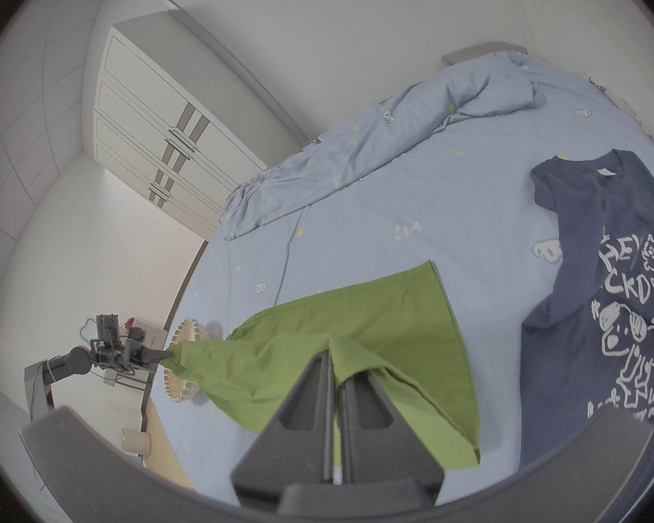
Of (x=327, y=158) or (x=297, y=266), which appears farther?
(x=327, y=158)

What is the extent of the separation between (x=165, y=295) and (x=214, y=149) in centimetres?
266.6

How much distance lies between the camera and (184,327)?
0.603m

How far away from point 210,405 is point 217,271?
0.576 m

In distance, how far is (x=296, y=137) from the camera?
1.427 meters

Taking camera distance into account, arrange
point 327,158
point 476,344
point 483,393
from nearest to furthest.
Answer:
1. point 483,393
2. point 476,344
3. point 327,158

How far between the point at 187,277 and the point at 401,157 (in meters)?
3.595

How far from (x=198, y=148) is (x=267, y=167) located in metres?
0.524

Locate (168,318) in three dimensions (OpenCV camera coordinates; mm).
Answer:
(-2579, 936, 2610)

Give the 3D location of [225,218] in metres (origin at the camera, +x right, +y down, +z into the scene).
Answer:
(-0.574, -0.238, 1.021)

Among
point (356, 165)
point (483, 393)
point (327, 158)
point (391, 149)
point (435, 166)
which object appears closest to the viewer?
point (483, 393)

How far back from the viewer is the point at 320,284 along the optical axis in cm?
39.7

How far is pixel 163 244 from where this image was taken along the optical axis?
8.039 feet

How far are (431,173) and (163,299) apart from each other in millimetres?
3632

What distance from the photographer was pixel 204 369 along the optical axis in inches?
10.66

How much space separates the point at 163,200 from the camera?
163.2 centimetres

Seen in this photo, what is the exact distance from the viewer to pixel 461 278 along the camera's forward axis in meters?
0.234

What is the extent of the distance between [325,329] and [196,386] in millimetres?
438

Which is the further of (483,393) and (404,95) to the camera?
(404,95)

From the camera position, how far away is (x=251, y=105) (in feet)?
3.570

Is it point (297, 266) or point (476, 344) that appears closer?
point (476, 344)

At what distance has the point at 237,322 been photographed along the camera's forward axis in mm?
517

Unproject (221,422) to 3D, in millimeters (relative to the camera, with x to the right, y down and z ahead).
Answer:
(-254, 387, 357)
